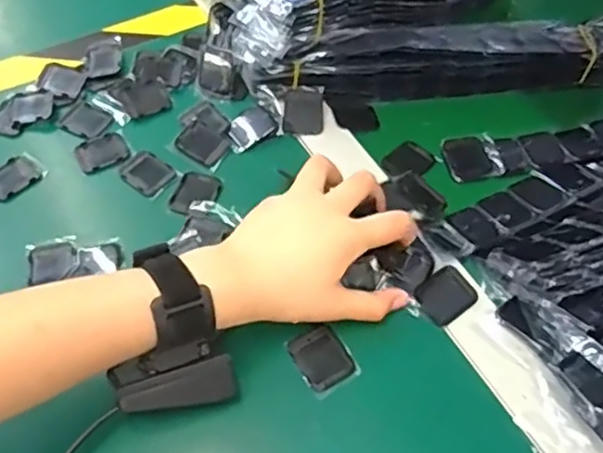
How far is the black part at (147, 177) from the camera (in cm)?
50.3
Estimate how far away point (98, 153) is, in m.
0.517
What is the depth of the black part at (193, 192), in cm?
49.1
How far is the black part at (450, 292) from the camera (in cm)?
43.9
